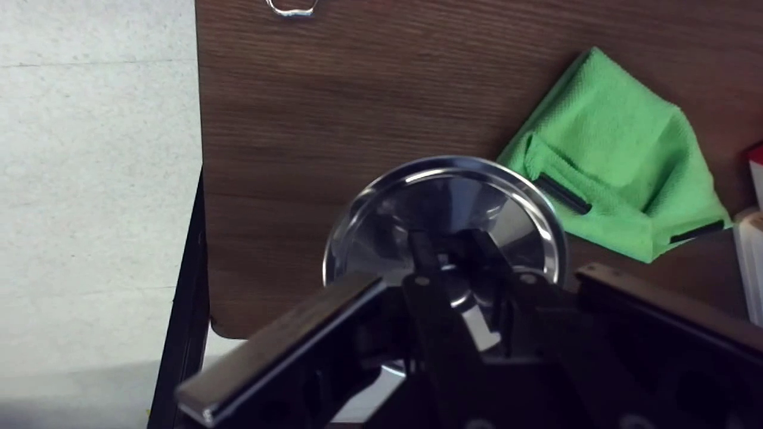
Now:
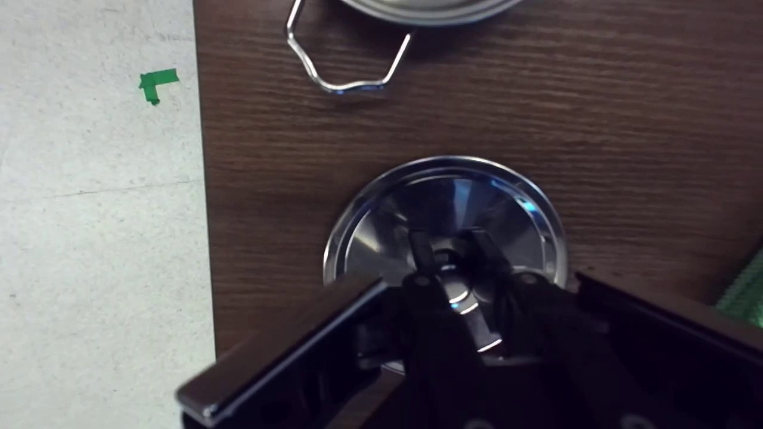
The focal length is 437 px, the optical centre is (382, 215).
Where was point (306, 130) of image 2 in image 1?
[264, 35]
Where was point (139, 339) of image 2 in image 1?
[94, 215]
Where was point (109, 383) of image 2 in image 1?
[68, 254]
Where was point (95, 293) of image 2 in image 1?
[46, 171]
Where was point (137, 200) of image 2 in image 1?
[81, 80]
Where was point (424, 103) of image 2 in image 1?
[337, 24]
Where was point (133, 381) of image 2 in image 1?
[91, 253]
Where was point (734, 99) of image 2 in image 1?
[511, 35]
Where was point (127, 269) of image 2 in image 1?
[76, 148]
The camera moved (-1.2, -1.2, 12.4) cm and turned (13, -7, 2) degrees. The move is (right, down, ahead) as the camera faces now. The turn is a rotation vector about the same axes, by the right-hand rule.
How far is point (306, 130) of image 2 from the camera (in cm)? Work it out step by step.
In image 1: (264, 35)
Lens distortion: small
Without the rotation = (264, 35) rotated by (-13, 7, -2) degrees = (321, 149)
Shift in y = 149 - 130 = 19 px
Pixels from centre = 149 - 215 = -66 px
Depth = (focal length * move down - pixels from centre * move ahead) / shift = (437 * (-1.2) - (-66) * 12.4) / 19 = (-524.4 - (-818.4)) / 19 = 294 / 19 = 15.5 cm
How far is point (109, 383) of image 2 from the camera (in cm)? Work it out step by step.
In image 1: (68, 254)
Lens distortion: small
Without the rotation = (68, 254) rotated by (-13, 7, -2) degrees = (133, 361)
Shift in x = 133 - 109 = 24 px
Pixels from centre = 133 - 382 = -249 px
Depth = (focal length * move right - pixels from centre * move ahead) / shift = (437 * (-1.2) - (-249) * 12.4) / 24 = (-524.4 - (-3087.6)) / 24 = 2563.2 / 24 = 106.8 cm
